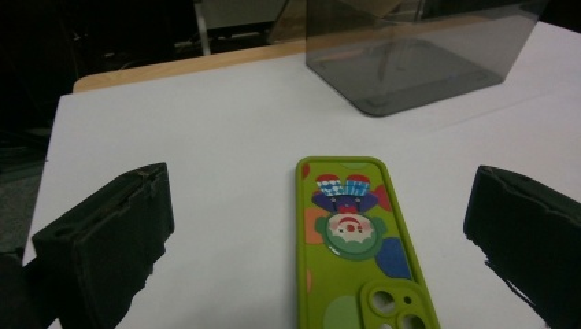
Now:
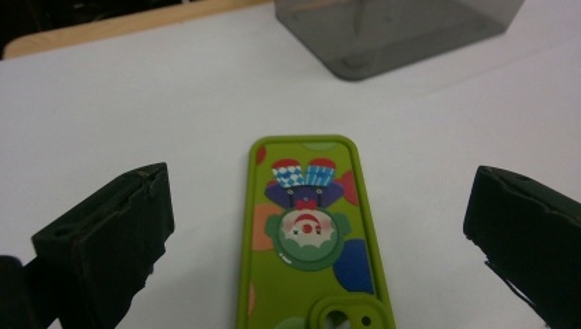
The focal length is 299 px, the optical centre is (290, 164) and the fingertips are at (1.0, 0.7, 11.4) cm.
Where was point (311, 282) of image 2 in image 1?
[357, 269]
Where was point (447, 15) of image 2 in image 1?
[453, 68]
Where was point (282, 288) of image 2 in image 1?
[334, 274]
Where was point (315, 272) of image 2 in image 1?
[360, 261]
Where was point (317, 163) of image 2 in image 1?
[353, 178]
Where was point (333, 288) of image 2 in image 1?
[377, 274]
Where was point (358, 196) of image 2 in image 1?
[391, 204]
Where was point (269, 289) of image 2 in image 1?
[322, 274]
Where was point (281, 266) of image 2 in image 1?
[331, 256]
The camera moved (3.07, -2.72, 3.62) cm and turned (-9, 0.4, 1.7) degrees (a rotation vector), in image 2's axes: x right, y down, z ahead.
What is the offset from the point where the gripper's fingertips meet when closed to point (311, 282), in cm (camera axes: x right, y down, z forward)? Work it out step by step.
Same point in image 1: (357, 269)
Lens distortion: small
Corrected for the turn = (357, 269) rotated by (9, -0.4, -1.7) degrees = (354, 217)
Shift in y = 217 - 282 = -65 px
Pixels from centre = 217 - 164 = 53 px
Depth = (focal length * move down - pixels from centre * move ahead) / shift = (299 * (-2.72) - 53 * 3.62) / (-65) = (-813.28 - 191.86) / (-65) = -1005.14 / (-65) = 15.5 cm
Right of the camera = (x - centre x) * depth / focal length = (311 - 290) * 15.5 / 299 = 1.1 cm
Down from the camera = (y - centre y) * depth / focal length = (282 - 164) * 15.5 / 299 = 6.1 cm
From the fingertips = (right, down, depth) - fingertips = (1.1, 6.1, 15.5) - (1.0, 0.7, 11.4) = (0.1, 5.4, 4.1) cm
Between the fingers? no
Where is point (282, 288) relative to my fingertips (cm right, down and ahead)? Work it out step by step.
Same point in image 1: (334, 274)
Lens distortion: small
Corrected for the turn = (334, 274) rotated by (9, -0.4, -1.7) degrees = (332, 222)
Shift in y = 222 - 288 = -66 px
Pixels from centre = 222 - 164 = 58 px
Depth = (focal length * move down - pixels from centre * move ahead) / shift = (299 * (-2.72) - 58 * 3.62) / (-66) = (-813.28 - 209.96) / (-66) = -1023.24 / (-66) = 15.5 cm
Right of the camera = (x - centre x) * depth / focal length = (282 - 290) * 15.5 / 299 = -0.4 cm
Down from the camera = (y - centre y) * depth / focal length = (288 - 164) * 15.5 / 299 = 6.4 cm
From the fingertips = (right, down, depth) - fingertips = (-0.4, 6.4, 15.5) - (1.0, 0.7, 11.4) = (-1.4, 5.7, 4.1) cm
Between the fingers? no
